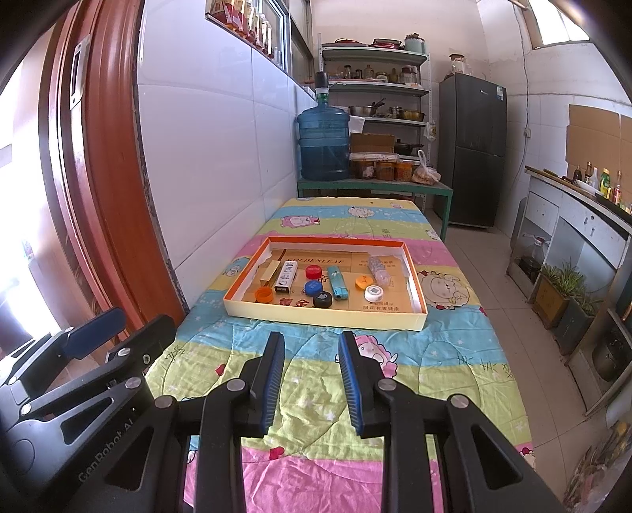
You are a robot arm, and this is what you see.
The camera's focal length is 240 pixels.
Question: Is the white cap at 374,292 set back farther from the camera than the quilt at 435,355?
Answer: yep

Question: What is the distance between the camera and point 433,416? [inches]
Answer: 2.5

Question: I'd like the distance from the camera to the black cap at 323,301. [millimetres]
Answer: 373

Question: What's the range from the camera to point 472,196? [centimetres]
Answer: 181.5

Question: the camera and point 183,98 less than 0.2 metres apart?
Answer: nope

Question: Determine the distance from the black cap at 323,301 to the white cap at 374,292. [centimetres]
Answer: 8.4

